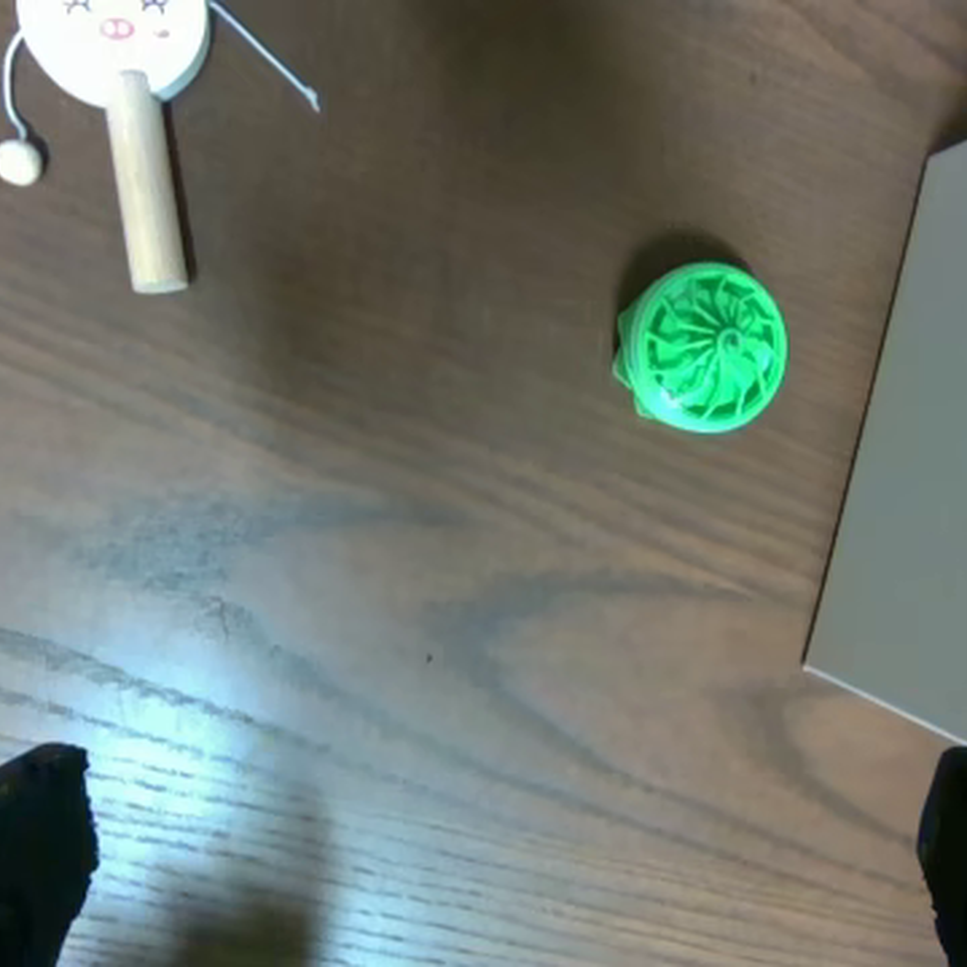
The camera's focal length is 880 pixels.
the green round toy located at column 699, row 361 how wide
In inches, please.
2.0 in wide.
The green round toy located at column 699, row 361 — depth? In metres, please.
Close to 0.263 m.
